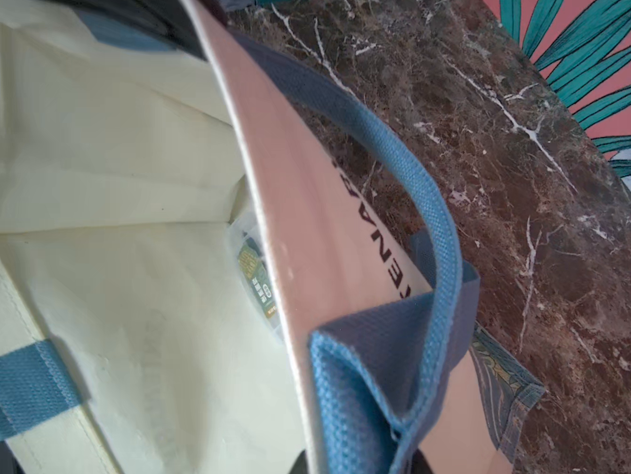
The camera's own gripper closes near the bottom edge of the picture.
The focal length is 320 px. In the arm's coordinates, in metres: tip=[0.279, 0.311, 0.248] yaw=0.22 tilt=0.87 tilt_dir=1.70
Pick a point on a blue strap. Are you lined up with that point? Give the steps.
Blue strap: pixel (18, 389)
Spot straight below the gripper: (331, 437)
Offset right in the picture: about -0.178 m
Offset up in the picture: about 0.024 m
Picture right, in the arm's axes = (cos(yaw), sin(yaw)) = (cos(0.22), sin(0.22)) = (0.976, 0.218)
Picture up, in the arm's axes = (-sin(yaw), cos(yaw)) = (-0.218, 0.976)
Move = offset right * picture right + offset up * picture up = -0.178 * (0.976, 0.218) + 0.024 * (-0.218, 0.976) = (-0.179, -0.015) m
Target = tip + move = (0.279, 0.311) + (-0.179, -0.015) = (0.100, 0.296) m
Distance to move = sqrt((-0.179)^2 + (-0.015)^2) = 0.180 m
Lined up (within 0.02 m)? 0.180 >= 0.02, so no
